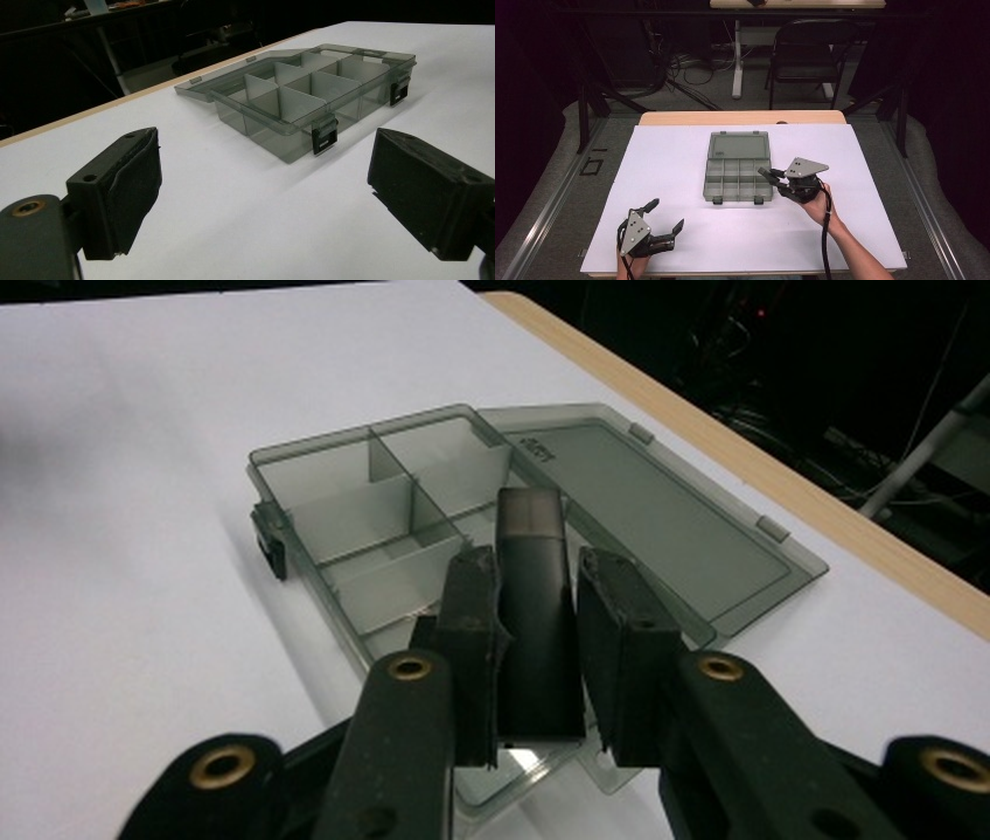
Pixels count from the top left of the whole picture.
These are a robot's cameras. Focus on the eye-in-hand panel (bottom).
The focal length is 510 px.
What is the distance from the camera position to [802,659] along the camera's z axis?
265 millimetres

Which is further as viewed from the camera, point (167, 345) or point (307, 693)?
point (167, 345)

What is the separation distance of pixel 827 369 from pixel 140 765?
1711 mm

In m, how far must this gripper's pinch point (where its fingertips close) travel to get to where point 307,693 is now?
0.139

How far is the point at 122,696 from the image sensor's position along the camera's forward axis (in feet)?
0.644

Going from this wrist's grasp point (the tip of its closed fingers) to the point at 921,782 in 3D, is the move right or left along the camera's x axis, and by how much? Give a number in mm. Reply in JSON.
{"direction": "right", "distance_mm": 37}

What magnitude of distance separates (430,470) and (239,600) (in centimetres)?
11.0

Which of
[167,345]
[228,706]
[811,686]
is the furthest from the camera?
[167,345]

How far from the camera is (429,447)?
30.2cm

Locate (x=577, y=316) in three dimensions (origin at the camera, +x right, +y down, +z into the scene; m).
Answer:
(0.240, -0.698, 1.452)

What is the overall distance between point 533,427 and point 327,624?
0.196 metres

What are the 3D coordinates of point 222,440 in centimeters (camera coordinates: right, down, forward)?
(-16.7, -7.4, 31.2)

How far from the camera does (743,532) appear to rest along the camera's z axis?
0.321 meters

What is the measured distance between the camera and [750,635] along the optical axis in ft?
0.887

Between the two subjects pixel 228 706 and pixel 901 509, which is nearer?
pixel 228 706

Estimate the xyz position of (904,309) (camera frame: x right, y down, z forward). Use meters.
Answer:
(0.972, -0.593, 1.195)

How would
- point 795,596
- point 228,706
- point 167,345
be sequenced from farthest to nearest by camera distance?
point 167,345 > point 795,596 > point 228,706

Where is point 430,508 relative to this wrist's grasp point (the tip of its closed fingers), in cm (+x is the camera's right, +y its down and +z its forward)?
(-3.9, -3.1, 13.2)

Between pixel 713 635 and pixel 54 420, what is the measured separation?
1.247 ft

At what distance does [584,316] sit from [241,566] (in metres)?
1.441

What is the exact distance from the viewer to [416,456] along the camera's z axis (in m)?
0.301

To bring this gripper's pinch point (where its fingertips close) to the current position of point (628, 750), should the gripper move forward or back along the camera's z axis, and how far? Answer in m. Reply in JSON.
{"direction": "back", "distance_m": 0.037}

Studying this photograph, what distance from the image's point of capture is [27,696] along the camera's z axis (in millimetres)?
191

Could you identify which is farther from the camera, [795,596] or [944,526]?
[944,526]

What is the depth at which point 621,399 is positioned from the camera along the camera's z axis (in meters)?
0.426

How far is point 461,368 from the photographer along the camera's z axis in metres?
0.425

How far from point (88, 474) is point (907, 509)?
197.4 centimetres
